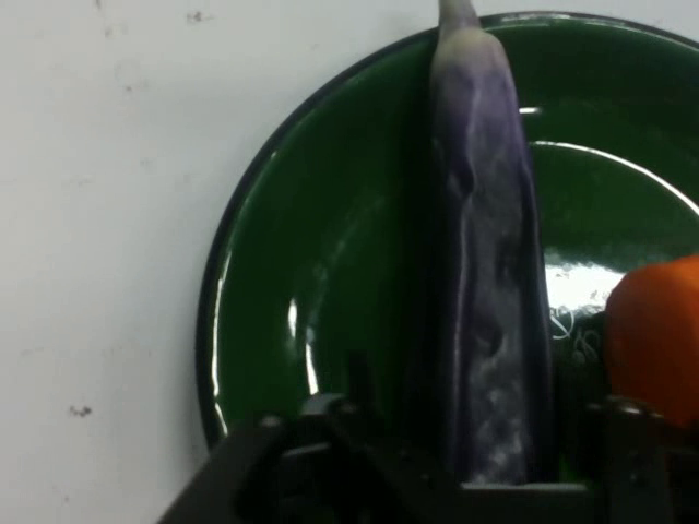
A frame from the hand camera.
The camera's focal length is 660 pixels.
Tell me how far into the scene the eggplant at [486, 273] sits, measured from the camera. 19.4 cm from the camera.
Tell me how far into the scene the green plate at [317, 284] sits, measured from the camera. 23.4 cm from the camera.
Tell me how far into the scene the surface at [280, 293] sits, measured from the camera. 22.5 cm from the camera.
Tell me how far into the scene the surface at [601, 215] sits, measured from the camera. 24.7 cm from the camera.
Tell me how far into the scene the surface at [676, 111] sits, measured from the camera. 24.6 cm from the camera.
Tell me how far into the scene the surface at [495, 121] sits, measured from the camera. 20.6 cm from the camera.
